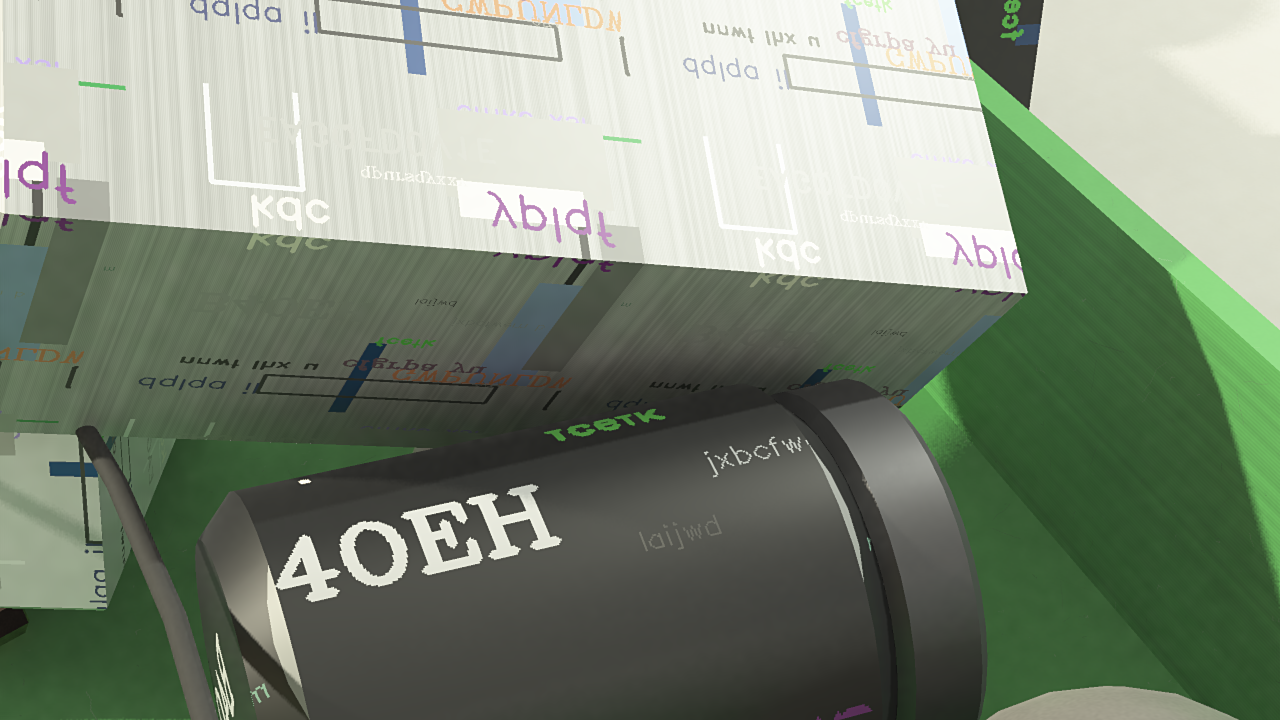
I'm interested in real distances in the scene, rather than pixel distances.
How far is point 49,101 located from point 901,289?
0.423 ft

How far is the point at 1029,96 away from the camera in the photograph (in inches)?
19.03

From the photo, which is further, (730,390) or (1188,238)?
(1188,238)

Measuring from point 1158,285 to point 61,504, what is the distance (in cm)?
18.5

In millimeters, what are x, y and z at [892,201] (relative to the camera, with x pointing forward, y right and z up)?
(328, 40, 25)

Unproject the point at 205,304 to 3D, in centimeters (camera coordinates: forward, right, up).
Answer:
(29.6, -6.1, 0.8)

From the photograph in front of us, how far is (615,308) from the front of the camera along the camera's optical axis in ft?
1.03

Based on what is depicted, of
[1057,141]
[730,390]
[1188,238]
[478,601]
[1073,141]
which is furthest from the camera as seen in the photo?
[1073,141]

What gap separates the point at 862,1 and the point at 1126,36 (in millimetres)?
272

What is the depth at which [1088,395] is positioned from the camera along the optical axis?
1.251 ft

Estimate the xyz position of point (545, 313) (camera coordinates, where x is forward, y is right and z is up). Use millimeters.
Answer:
(313, -14, 7)

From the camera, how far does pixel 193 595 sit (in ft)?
1.27

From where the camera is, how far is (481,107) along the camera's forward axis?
305mm

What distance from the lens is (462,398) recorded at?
336mm

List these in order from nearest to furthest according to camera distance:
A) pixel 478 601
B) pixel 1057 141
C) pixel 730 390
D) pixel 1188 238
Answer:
pixel 478 601 < pixel 730 390 < pixel 1057 141 < pixel 1188 238

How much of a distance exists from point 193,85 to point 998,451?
195 mm

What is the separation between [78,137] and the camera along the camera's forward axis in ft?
0.91

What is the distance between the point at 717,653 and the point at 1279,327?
22.9 cm

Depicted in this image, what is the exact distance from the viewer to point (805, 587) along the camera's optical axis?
29.8 centimetres

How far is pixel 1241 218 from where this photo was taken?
51.2cm

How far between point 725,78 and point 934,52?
0.04 meters

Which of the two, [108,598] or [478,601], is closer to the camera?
[478,601]

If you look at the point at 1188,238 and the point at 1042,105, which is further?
the point at 1042,105
